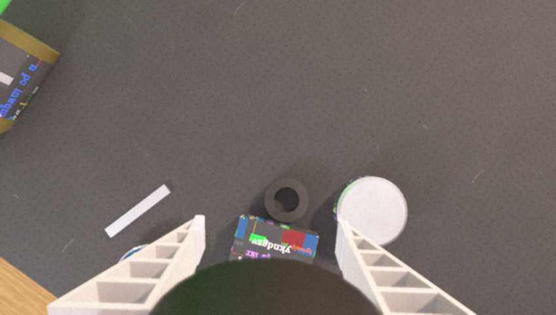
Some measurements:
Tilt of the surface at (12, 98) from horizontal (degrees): 72 deg
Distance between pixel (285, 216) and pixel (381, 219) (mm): 114 millimetres
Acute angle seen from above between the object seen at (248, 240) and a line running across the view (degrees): 15 deg
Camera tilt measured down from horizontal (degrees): 89 deg
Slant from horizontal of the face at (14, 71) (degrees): 49 deg
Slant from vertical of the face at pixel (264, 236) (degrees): 90 deg
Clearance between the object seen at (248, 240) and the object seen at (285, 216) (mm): 5 millimetres
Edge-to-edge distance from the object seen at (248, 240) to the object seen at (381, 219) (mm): 28 millimetres
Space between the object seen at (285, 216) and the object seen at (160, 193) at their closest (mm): 122 millimetres
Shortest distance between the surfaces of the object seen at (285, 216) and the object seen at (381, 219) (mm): 33 millimetres
